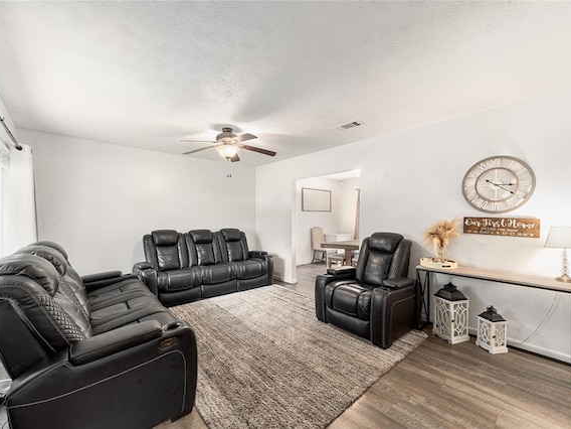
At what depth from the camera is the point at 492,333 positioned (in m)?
2.47

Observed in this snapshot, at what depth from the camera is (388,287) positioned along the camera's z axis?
2767 millimetres

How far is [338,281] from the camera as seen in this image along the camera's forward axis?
329cm

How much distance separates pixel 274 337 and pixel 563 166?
11.0 ft

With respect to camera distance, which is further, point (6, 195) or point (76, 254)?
point (76, 254)

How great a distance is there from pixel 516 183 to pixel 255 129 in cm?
306

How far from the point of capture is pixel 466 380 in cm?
208

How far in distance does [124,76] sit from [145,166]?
2.78 m

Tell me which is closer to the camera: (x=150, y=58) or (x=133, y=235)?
(x=150, y=58)

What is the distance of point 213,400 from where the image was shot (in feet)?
6.37

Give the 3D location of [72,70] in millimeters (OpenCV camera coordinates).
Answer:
(-1705, -1153, 2121)

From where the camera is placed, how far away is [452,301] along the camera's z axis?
8.84ft

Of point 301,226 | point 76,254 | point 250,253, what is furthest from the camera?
point 301,226

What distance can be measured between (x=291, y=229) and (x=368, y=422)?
377 cm

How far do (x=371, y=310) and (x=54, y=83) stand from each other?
3.67 m

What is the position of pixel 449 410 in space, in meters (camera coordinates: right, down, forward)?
(1.17, 1.39, 1.77)

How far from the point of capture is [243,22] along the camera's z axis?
154 cm

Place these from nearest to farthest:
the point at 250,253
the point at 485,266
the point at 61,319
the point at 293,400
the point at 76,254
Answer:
the point at 61,319, the point at 293,400, the point at 485,266, the point at 76,254, the point at 250,253

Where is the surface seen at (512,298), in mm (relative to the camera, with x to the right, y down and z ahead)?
(2411, 891, 2619)

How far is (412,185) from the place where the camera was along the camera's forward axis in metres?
3.38

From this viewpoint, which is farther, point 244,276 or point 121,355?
point 244,276

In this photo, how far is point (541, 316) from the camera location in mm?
2445

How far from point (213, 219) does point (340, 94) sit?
3.97m
